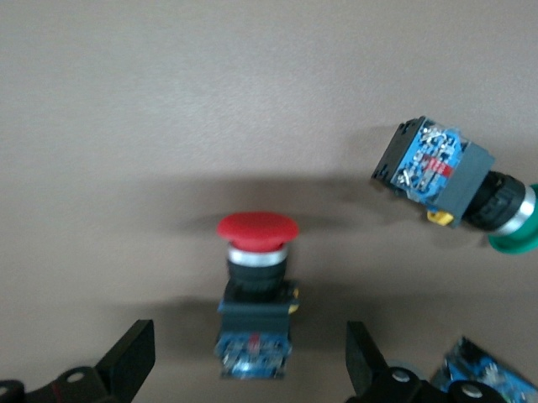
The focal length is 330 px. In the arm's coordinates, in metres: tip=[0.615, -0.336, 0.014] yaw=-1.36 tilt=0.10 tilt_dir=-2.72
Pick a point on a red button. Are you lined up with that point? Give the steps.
Red button: pixel (253, 231)
Going straight down, the gripper lands at: (251, 328)
Error right in the image ≈ 0.003 m
Error up in the image ≈ 0.051 m
Image right, in the arm's axes = (cos(yaw), sin(yaw)) = (cos(-1.36), sin(-1.36)) = (0.209, -0.978)
Image up, in the arm's axes = (-sin(yaw), cos(yaw)) = (0.978, 0.209)
Move = error right × image right + error up × image up = 0.003 × (0.209, -0.978) + 0.051 × (0.978, 0.209) = (0.051, 0.008) m
Goal = tip + move = (0.615, -0.336) + (0.051, 0.008) = (0.666, -0.328) m
Length of the move = √(0.051² + 0.008²) = 0.052 m
Lined up (within 0.02 m)? 0.052 ≥ 0.02, so no
